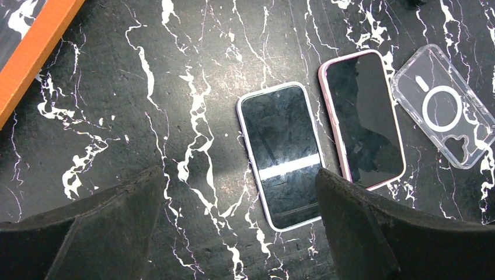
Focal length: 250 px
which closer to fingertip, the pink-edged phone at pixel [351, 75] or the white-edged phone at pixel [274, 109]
white-edged phone

